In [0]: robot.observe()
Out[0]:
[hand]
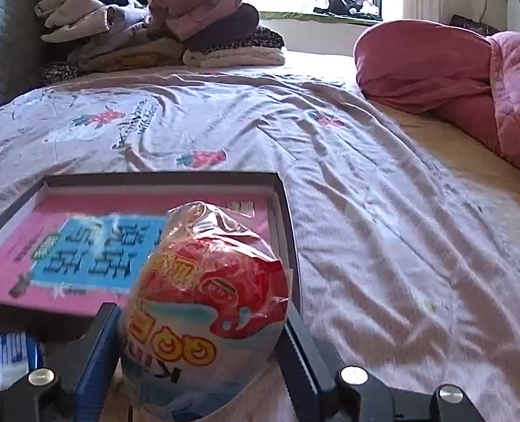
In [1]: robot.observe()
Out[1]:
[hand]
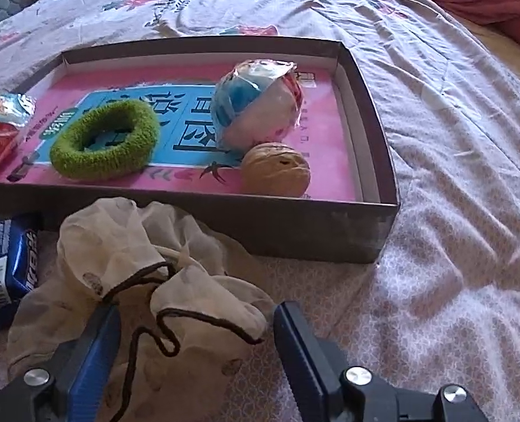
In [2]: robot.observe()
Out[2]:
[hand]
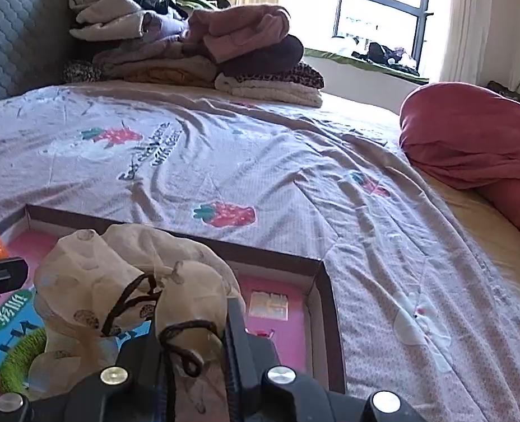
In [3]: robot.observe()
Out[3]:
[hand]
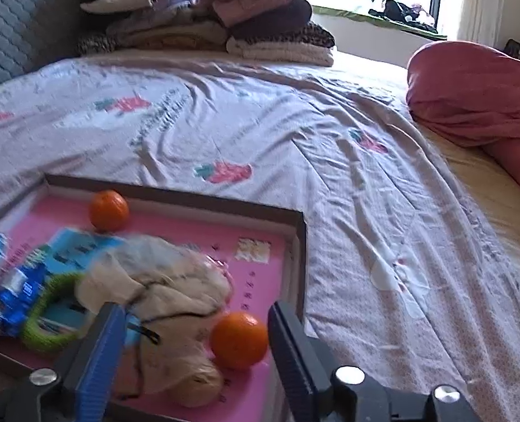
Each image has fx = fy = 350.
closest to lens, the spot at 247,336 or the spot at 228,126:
the spot at 247,336
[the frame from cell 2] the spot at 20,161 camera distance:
42 centimetres
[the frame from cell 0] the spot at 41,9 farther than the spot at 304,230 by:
71 centimetres
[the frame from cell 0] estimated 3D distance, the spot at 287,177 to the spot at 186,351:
38 centimetres
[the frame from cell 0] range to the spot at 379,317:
25 centimetres
